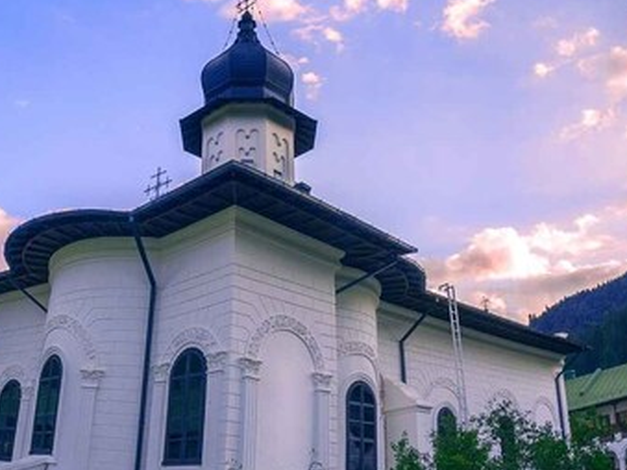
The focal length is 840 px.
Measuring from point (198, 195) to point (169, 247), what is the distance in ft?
7.27

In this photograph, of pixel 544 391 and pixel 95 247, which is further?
pixel 544 391

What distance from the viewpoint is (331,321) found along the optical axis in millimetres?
17268

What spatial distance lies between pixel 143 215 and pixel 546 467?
8268 millimetres

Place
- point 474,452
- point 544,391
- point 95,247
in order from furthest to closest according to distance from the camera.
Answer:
point 544,391 → point 95,247 → point 474,452

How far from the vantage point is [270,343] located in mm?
15867

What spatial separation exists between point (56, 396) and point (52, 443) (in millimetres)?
921

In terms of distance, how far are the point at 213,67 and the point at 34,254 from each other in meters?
7.38

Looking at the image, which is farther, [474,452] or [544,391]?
[544,391]

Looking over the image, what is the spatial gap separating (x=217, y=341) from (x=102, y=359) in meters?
2.85

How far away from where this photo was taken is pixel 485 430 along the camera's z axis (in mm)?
18371

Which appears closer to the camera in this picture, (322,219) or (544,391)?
(322,219)

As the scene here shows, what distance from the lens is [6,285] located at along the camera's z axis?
20317 millimetres

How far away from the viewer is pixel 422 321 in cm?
2195

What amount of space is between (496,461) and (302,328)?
4127 mm

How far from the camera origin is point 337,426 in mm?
17133

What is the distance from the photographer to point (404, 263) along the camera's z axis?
19.2 m

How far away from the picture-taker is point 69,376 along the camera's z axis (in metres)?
16.9

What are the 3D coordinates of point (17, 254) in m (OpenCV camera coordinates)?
(-6.74, 0.44, 18.23)

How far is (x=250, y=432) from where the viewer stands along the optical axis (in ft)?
48.8

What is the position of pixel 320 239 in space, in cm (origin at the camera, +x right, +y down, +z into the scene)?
(3, 6, 1713)

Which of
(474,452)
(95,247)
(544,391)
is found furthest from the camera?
(544,391)

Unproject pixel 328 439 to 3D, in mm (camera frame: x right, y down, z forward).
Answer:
(146, 3808, 16374)
